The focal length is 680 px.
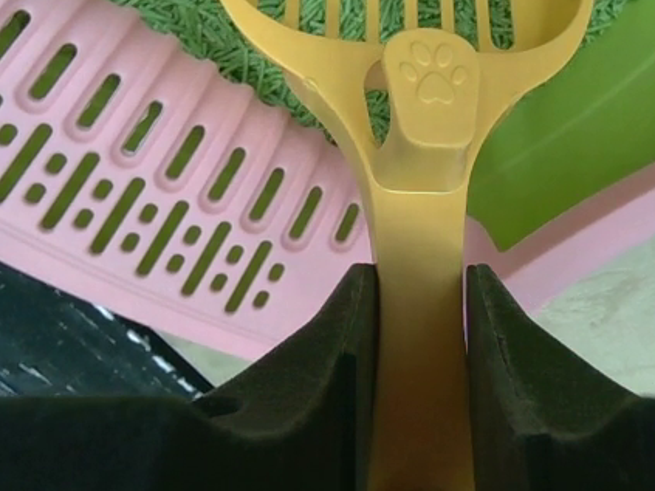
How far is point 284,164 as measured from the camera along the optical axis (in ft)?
0.621

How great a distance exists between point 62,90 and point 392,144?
0.088m

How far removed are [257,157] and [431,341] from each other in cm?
7.8

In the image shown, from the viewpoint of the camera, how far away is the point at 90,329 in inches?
12.45

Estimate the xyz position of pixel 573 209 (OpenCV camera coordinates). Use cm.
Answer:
(6.6, -1.0, 17.4)

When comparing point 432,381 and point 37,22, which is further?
point 37,22

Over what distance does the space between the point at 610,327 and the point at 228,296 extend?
0.220 meters

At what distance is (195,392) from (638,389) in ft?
0.771

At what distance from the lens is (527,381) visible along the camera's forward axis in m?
0.081

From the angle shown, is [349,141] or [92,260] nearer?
[349,141]

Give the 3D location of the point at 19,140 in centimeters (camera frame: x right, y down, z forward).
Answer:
(-7.4, -2.6, 17.6)

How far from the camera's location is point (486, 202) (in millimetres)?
219

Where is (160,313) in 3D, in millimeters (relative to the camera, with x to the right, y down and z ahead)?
(-46, 19, 201)

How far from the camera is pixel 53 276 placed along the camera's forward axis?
0.645 feet

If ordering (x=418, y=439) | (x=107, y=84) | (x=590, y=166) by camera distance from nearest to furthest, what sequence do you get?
1. (x=418, y=439)
2. (x=107, y=84)
3. (x=590, y=166)

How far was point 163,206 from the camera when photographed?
7.37 inches

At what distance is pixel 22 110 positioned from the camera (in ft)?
0.569

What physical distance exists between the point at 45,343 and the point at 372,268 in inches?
8.95

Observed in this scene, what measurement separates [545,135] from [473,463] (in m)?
0.147

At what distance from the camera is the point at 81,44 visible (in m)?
0.171

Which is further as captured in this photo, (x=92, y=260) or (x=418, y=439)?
(x=92, y=260)

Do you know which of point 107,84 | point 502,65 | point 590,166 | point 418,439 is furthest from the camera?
point 590,166

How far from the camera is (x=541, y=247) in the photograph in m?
0.177
